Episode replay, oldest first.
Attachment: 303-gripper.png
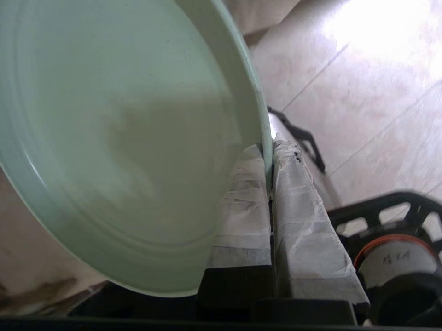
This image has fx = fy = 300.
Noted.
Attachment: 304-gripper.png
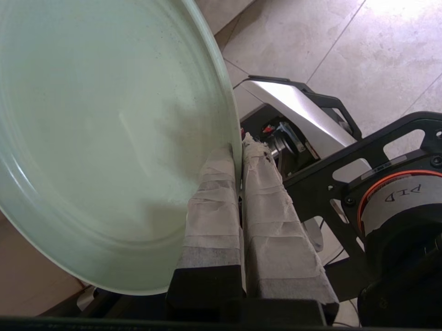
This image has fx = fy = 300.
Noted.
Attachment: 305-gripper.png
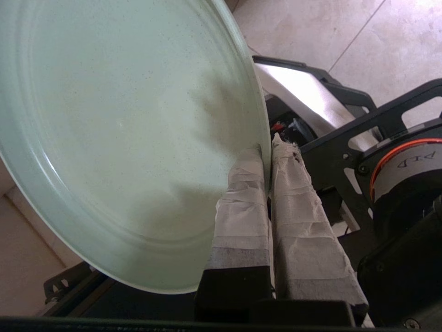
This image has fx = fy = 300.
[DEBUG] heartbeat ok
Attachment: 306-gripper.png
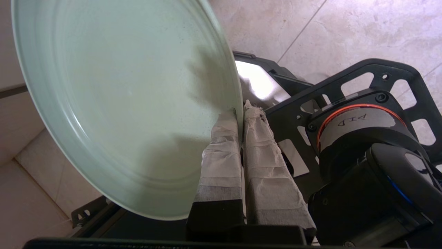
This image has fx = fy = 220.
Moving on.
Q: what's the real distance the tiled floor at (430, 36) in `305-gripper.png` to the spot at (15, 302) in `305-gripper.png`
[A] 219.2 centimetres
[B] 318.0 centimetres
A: [A]
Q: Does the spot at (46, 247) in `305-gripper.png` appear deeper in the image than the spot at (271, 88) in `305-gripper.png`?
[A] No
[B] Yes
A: [B]
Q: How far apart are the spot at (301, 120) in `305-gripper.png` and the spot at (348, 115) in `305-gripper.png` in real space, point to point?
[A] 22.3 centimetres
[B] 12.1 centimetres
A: [B]
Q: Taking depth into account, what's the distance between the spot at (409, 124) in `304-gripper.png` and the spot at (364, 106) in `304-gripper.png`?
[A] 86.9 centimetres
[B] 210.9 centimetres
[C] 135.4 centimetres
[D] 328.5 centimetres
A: [A]
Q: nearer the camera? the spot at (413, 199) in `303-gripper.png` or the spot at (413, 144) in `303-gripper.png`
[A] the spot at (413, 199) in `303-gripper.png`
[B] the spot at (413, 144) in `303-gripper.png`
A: [A]
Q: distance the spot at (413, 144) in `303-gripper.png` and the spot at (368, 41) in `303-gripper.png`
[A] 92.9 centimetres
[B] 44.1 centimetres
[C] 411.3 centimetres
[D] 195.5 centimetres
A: [B]
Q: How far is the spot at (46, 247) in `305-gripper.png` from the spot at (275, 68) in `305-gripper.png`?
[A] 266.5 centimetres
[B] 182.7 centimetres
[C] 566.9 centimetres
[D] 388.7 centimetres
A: [B]
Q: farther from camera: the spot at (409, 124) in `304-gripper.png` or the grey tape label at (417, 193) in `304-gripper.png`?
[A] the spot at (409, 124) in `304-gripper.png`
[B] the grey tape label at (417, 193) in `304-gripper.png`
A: [A]
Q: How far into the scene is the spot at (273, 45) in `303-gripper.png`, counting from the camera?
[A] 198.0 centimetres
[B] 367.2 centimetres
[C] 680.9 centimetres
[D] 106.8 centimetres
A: [D]
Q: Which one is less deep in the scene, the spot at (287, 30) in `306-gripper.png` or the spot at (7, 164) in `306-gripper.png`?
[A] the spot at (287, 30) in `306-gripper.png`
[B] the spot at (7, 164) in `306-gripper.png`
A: [A]
